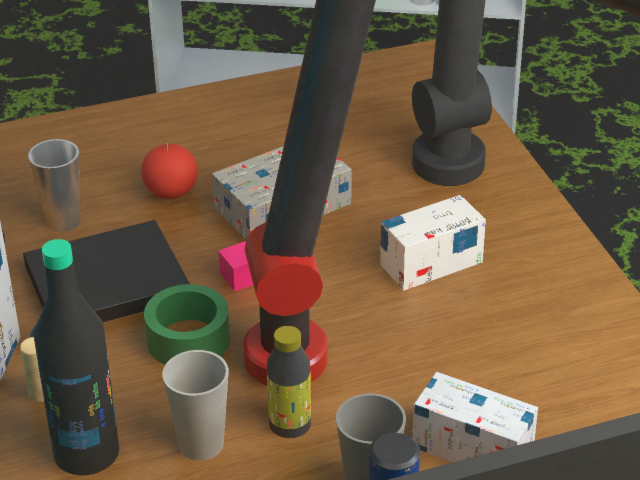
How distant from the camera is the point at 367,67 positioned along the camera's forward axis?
7.997 feet

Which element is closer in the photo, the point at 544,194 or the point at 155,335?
the point at 155,335

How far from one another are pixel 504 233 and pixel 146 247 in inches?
19.02

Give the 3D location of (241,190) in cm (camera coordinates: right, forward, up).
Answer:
(-10.6, 208.5, 6.7)

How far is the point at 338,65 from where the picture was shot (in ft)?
5.325

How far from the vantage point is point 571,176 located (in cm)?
354.1

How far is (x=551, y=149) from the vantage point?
142.71 inches

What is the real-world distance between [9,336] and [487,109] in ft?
2.364

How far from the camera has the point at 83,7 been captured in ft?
13.657

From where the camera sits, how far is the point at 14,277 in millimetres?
2041

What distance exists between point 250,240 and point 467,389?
307 mm

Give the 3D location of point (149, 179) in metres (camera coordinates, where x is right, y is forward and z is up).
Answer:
(-0.235, 2.136, 0.083)

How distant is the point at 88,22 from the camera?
161.44 inches

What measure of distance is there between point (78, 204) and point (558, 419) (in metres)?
0.720

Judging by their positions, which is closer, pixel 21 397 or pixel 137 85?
pixel 21 397

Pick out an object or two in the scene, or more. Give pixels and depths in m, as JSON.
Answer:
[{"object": "cup", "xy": [57, 182], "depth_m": 2.056}]

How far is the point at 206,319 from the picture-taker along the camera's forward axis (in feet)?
6.438
